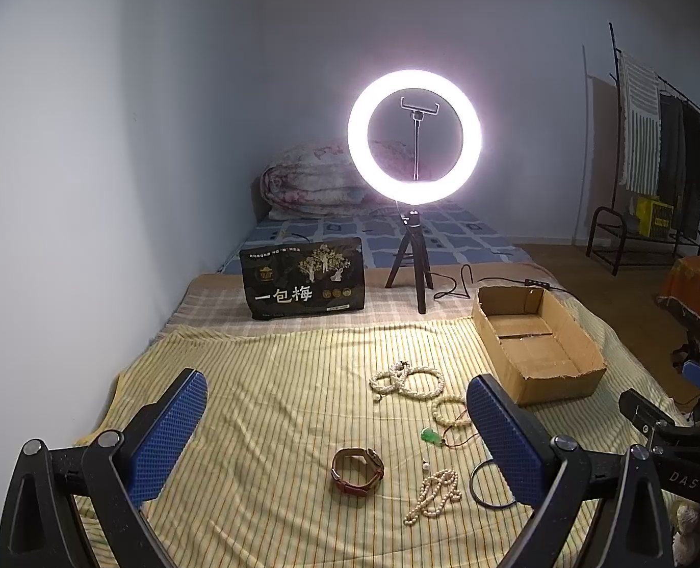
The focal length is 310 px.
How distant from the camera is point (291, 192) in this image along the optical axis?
1.283 metres

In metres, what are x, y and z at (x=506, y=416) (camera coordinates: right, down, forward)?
(0.047, 0.039, 0.080)

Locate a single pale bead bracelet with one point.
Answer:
(450, 411)

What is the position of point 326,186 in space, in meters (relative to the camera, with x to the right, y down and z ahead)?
(-0.099, -0.417, 1.296)

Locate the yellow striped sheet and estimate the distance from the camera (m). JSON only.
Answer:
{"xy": [241, 371], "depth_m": 0.466}

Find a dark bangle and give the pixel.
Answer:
(481, 483)

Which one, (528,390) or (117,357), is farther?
(117,357)

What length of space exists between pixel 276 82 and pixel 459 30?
3.774 ft

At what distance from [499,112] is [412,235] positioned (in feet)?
5.220

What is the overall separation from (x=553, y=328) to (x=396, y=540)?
475 millimetres

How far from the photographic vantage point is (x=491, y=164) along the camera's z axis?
5.746ft

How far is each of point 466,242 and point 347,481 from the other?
3.060ft

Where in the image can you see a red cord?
(453, 445)

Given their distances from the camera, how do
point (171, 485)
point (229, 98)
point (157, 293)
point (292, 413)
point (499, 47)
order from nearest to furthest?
point (171, 485), point (292, 413), point (157, 293), point (229, 98), point (499, 47)

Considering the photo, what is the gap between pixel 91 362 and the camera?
0.350m

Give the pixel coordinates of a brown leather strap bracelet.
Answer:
(357, 471)

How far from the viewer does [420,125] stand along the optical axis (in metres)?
0.522

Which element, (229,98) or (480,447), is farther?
(229,98)

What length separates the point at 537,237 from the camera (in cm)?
198.0

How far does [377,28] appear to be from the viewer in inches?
52.77

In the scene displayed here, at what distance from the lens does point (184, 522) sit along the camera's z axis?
0.764 feet

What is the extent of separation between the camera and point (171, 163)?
612 millimetres
